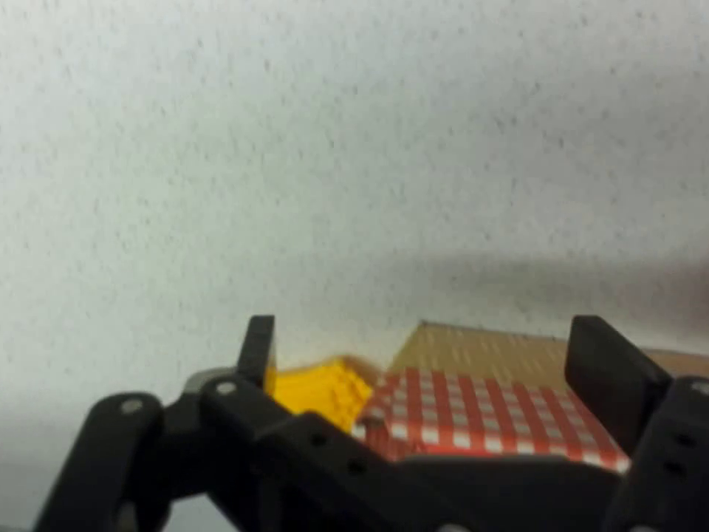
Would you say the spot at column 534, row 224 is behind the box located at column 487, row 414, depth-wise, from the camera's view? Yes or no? yes
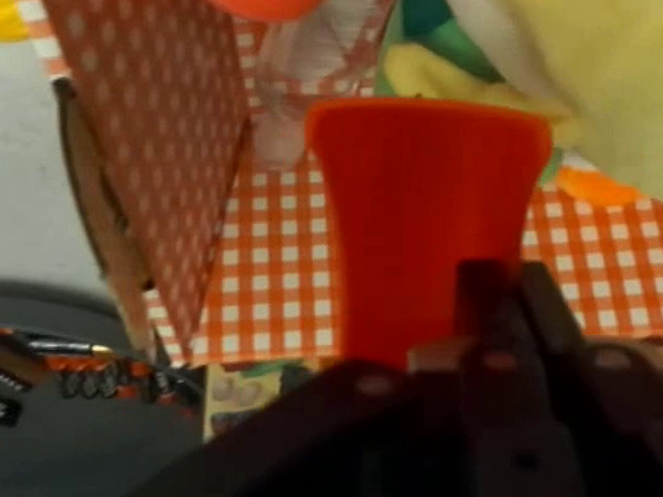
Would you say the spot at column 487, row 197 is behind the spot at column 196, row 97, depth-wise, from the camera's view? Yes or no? no
